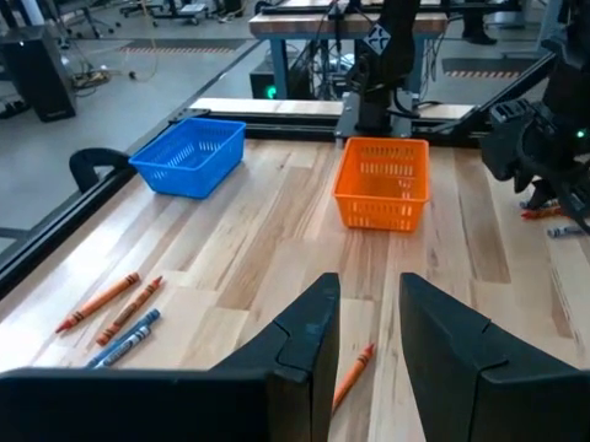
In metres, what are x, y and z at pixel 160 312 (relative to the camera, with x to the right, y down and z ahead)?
(-0.136, 0.094, 0.422)

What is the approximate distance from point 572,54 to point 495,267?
0.723 ft

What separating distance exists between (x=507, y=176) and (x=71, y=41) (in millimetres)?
5285

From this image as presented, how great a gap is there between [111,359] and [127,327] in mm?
41

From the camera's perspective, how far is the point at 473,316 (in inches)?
2.94

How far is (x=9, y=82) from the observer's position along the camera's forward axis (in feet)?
12.048

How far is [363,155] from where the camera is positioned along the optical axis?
1.873 feet

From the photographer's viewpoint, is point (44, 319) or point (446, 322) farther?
point (44, 319)

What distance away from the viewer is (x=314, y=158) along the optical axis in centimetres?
64.9

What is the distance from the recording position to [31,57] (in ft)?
9.994

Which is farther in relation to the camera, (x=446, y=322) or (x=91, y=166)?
(x=91, y=166)

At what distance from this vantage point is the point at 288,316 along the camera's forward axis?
7.7 centimetres

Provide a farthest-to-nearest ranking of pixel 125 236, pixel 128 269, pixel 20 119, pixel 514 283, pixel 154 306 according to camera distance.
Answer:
pixel 20 119 > pixel 125 236 > pixel 128 269 > pixel 154 306 > pixel 514 283

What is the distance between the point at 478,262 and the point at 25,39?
11.679ft

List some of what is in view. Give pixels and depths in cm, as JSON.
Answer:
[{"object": "orange crayon", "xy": [353, 376], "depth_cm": 33.2}]

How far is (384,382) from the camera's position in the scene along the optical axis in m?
0.329

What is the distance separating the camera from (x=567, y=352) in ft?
1.068

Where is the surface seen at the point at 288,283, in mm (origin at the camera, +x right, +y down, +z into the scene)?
(-6, 67, 435)
